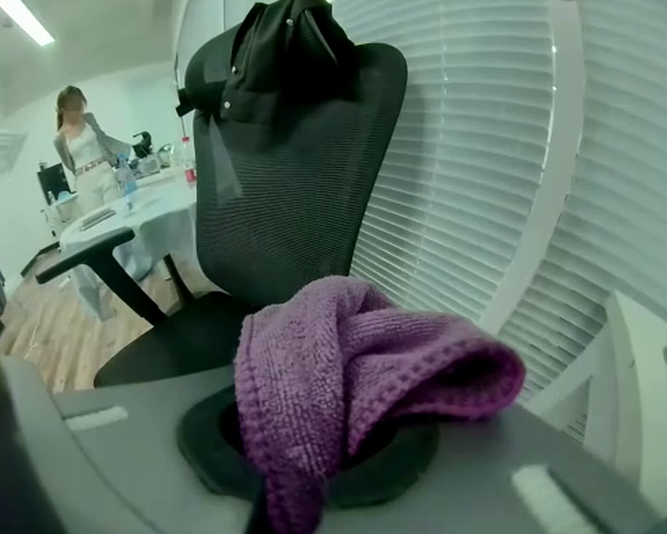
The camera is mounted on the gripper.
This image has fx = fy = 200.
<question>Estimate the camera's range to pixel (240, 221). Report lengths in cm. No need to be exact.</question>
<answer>Looks like 41 cm.</answer>
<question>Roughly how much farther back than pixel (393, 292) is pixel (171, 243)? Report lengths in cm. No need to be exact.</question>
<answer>Just about 10 cm.</answer>
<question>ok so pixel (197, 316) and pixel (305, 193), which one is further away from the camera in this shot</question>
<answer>I'd go with pixel (197, 316).</answer>
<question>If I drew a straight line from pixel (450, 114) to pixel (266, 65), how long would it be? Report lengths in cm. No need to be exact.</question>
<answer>Roughly 29 cm.</answer>
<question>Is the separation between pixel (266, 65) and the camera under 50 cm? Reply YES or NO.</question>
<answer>YES</answer>
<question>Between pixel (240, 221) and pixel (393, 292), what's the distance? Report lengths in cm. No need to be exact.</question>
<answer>Somewhere around 38 cm.</answer>
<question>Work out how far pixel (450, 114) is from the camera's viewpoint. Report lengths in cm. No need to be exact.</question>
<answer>I'd estimate 24 cm.</answer>
